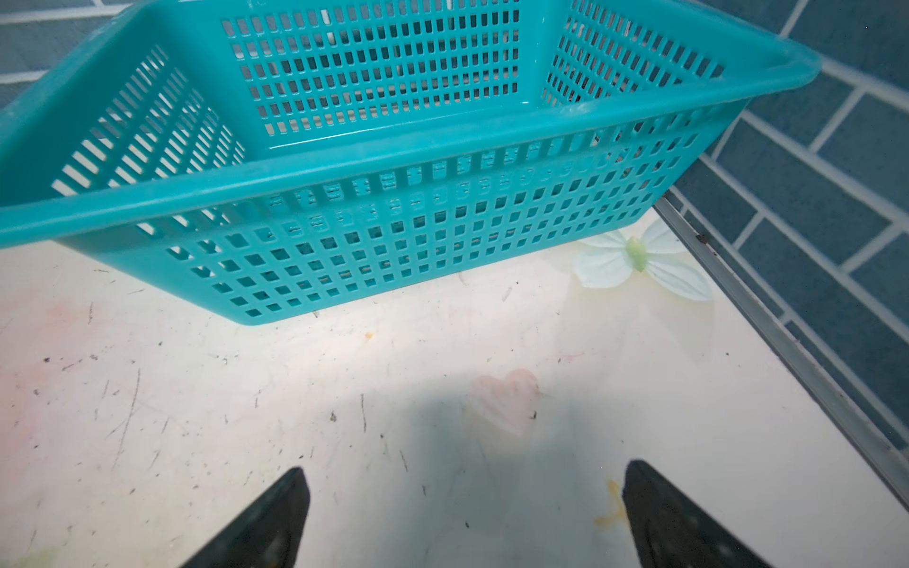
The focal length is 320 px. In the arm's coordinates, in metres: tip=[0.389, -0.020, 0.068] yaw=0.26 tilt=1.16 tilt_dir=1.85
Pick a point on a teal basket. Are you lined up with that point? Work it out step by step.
Teal basket: pixel (307, 162)
Spot straight below the gripper: (462, 510)
Gap right in the image ≈ -0.045 m
Gap up in the image ≈ 0.074 m
Image right, in the arm's axes = (cos(yaw), sin(yaw)) = (cos(0.26), sin(0.26)) = (0.966, 0.257)
Image up, in the arm's axes = (-sin(yaw), cos(yaw)) = (-0.257, 0.966)
Move = gap right × image right + gap up × image up = -0.045 × (0.966, 0.257) + 0.074 × (-0.257, 0.966) = (-0.062, 0.060) m
Target = tip + move = (0.389, -0.020) + (-0.062, 0.060) = (0.327, 0.040) m
Distance to move = √((-0.062)² + 0.060²) = 0.086 m
Lined up (within 0.02 m)? 0.086 ≥ 0.02, so no
